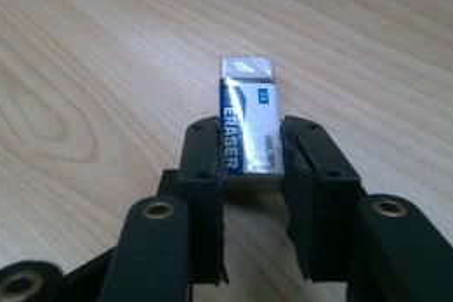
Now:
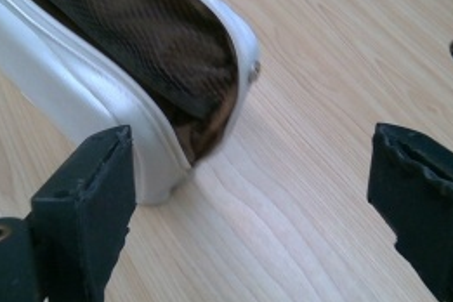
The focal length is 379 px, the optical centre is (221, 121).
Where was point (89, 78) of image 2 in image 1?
out of view
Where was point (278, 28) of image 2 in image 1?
out of view
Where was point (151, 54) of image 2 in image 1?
out of view
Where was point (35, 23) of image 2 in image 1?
out of view
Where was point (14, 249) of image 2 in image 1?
on the gripper
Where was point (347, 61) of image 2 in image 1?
out of view
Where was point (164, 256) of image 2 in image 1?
[132, 4]
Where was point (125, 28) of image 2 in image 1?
out of view
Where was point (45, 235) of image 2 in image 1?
on the gripper
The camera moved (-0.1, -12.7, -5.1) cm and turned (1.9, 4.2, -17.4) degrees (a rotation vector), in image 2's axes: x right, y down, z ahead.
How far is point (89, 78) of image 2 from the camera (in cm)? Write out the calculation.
Same point in image 1: out of view, so can't triangulate
Depth by eye ≈ 14.0 cm
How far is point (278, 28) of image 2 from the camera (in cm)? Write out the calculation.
Same point in image 1: out of view, so can't triangulate
Depth by eye ≈ 32.5 cm
